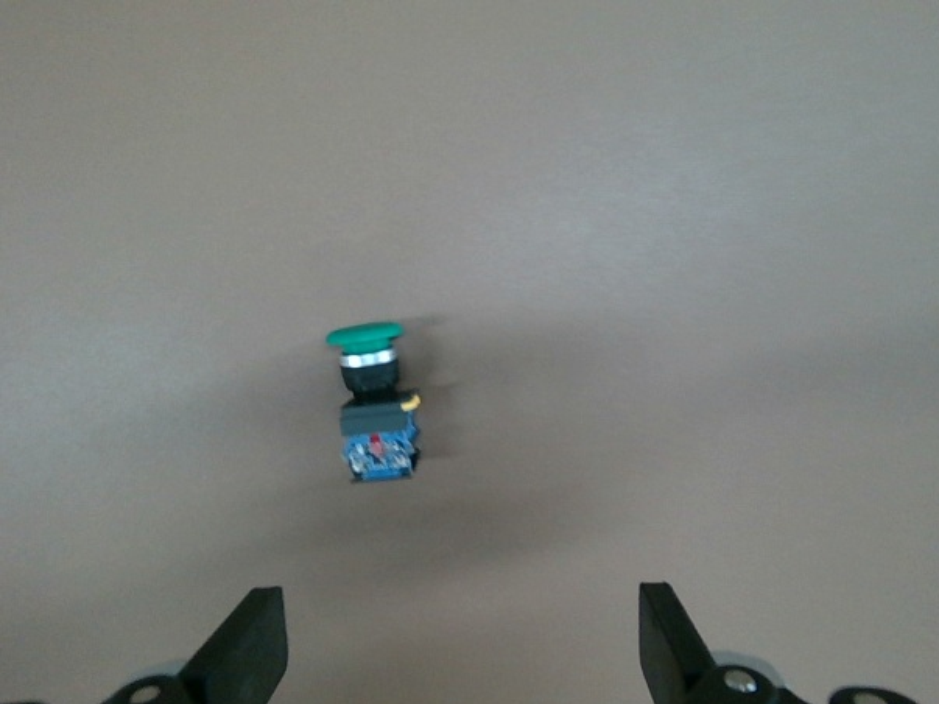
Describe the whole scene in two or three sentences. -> A push-button switch with a green mushroom-shaped head, a black body and a blue contact block lies on a plain greyish-beige surface. Two black gripper fingers reach in from the bottom left and bottom right corners. The rest of the surface is empty apart from soft shadows and faint reflections.
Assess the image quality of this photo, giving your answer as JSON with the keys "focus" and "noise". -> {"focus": "slightly soft", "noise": "some visible grain"}
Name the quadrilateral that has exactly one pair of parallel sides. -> A trapezoid (trapezium in British English)
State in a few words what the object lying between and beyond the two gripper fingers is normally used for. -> Operating electrical equipment by pressing
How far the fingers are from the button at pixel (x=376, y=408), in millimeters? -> approx 164 mm
